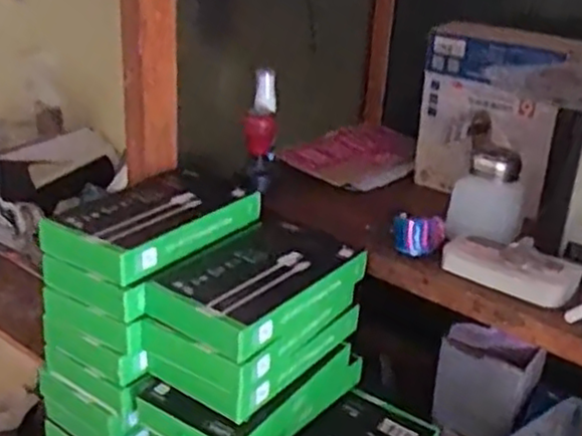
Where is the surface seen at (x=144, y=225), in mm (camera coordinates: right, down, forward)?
(-111, 6, 533)

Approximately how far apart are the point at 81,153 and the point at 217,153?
289mm

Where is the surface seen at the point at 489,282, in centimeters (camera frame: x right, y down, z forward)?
(14.8, 4.8, 52.2)

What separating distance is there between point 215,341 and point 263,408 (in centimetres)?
6.8

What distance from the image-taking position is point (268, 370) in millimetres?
491

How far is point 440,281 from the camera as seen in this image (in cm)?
54.3

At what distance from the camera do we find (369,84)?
855 millimetres

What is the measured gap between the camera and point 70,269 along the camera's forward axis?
0.520m

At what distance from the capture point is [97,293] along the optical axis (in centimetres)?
50.9

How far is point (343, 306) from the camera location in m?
0.574

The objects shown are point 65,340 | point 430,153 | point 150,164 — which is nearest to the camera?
point 65,340

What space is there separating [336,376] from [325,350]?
3.6 cm

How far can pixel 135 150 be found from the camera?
60.4 centimetres

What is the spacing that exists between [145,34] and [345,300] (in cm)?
27.0

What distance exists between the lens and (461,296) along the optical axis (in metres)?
0.532

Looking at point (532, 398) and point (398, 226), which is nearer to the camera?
point (398, 226)

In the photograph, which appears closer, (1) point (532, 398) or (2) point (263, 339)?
(2) point (263, 339)

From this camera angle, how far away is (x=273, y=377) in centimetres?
50.1

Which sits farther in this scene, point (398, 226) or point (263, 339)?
point (398, 226)

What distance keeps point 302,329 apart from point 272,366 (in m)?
0.039

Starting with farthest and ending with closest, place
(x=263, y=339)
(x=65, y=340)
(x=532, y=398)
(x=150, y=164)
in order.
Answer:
1. (x=532, y=398)
2. (x=150, y=164)
3. (x=65, y=340)
4. (x=263, y=339)

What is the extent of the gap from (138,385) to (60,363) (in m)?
0.075

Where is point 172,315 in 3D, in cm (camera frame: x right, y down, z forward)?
(-8.3, 6.9, 49.2)
